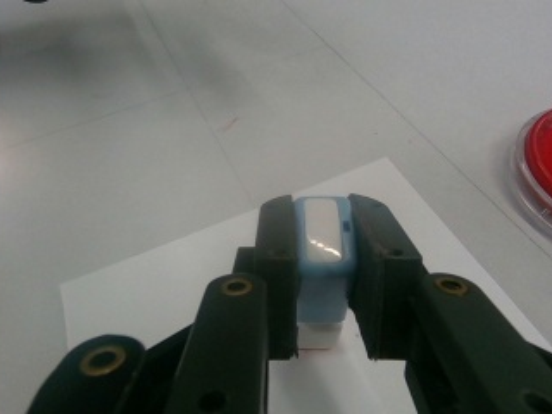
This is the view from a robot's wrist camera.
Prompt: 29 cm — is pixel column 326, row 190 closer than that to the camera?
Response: yes

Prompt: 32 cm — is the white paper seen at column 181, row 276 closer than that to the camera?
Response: yes

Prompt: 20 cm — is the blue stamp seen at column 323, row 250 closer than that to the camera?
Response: yes

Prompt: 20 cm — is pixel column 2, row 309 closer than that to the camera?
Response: yes

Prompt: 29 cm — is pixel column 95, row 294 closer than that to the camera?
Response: yes

